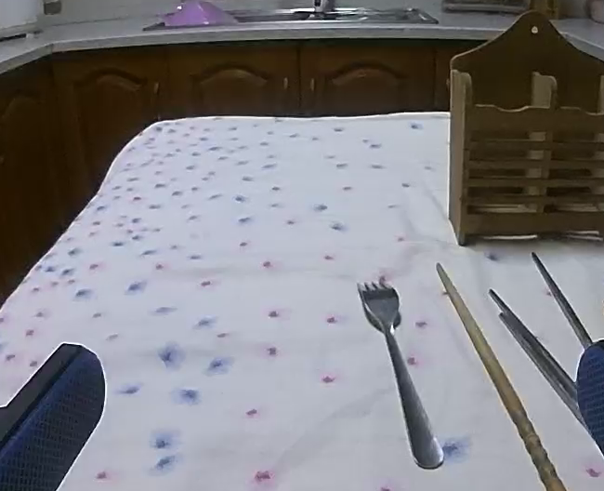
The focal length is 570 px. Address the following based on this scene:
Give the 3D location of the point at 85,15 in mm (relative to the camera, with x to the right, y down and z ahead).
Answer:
(-819, -830, 1902)

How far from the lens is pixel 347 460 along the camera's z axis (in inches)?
10.52

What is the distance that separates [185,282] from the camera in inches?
16.42

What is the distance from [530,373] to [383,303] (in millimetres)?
109

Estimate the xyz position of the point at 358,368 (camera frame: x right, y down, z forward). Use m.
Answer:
(0.032, 0.072, 0.329)

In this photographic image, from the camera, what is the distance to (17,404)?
0.285ft

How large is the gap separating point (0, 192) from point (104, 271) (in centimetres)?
102.1

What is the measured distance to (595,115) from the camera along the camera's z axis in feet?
1.311

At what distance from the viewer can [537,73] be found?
0.437m

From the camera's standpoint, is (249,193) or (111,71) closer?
(249,193)

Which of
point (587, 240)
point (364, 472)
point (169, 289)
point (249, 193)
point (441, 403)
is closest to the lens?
point (364, 472)

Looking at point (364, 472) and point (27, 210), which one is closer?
point (364, 472)

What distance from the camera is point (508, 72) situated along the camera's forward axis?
448 mm

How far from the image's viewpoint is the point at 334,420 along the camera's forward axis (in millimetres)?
292

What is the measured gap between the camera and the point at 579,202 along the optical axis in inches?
17.17

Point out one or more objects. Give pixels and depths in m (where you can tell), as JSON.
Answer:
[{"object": "floral tablecloth", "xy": [215, 276], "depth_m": 0.422}, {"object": "metal fork", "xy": [400, 377], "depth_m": 0.321}, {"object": "wooden utensil holder", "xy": [538, 155], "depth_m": 0.420}, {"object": "sink", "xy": [335, 14]}]

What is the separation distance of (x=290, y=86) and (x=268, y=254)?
108.1 cm

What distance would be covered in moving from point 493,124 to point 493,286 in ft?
0.402
